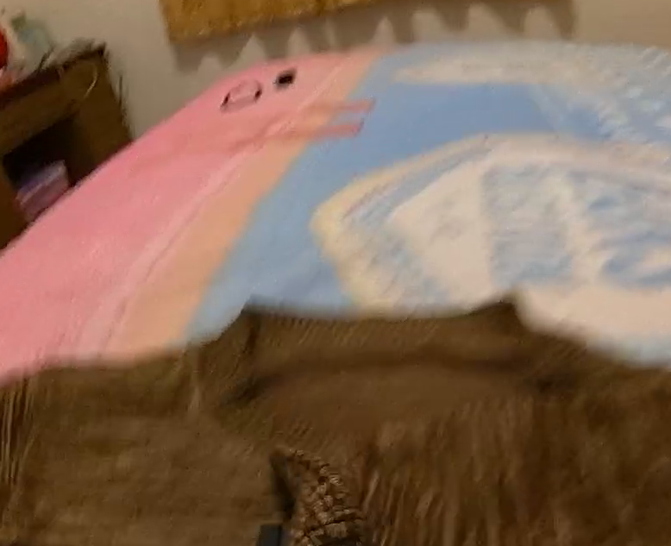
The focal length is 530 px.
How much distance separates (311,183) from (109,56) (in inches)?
84.86

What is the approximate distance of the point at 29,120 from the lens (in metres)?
1.622

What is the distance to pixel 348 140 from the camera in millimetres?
523

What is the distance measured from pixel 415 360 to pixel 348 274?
0.088m

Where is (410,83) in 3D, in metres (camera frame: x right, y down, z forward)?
(0.111, -0.286, 0.749)

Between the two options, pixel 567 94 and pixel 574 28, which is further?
pixel 574 28

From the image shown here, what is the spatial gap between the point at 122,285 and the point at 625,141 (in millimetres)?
437

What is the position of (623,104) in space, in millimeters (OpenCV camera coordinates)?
(331, -217, 537)

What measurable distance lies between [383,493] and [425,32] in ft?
6.795

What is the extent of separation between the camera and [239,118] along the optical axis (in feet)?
2.467

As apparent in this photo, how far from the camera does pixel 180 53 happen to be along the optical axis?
208.6cm

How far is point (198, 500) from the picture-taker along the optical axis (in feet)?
0.561

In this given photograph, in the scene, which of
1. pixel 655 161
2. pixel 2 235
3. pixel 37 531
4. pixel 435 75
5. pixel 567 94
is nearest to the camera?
pixel 37 531

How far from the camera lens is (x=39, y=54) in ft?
6.562

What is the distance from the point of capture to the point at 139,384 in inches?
9.09

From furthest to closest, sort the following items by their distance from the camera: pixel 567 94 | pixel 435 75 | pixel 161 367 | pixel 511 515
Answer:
pixel 435 75, pixel 567 94, pixel 161 367, pixel 511 515

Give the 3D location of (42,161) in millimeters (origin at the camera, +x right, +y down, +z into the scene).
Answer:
(-1143, -513, 1881)

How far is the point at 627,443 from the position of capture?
152 millimetres

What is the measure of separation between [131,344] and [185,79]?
2154 millimetres

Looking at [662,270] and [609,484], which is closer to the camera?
[609,484]

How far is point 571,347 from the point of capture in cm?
19.4

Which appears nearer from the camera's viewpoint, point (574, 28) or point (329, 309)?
point (329, 309)

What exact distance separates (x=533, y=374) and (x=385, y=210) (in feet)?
0.624
